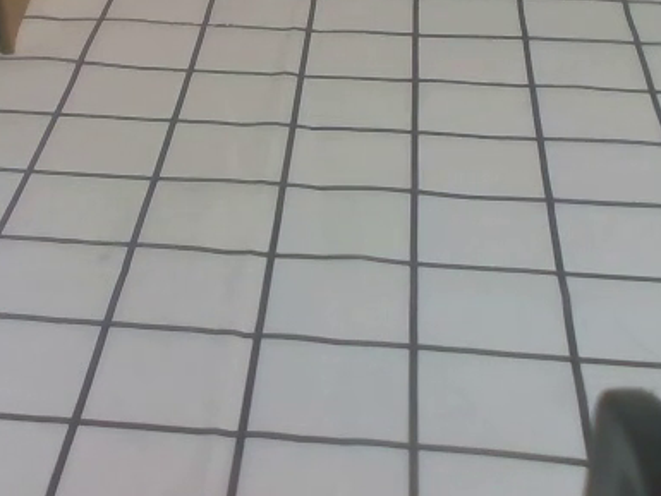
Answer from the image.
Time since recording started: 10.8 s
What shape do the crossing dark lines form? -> Four-sided grid cells
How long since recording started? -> 10.8 seconds
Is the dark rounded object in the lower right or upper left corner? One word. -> Lower-right
Work out how far the table seen at (x=337, y=270) is from the camera's viewpoint. Round it. -> approximately 35 centimetres
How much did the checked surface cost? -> I can't tell its price from the photo.
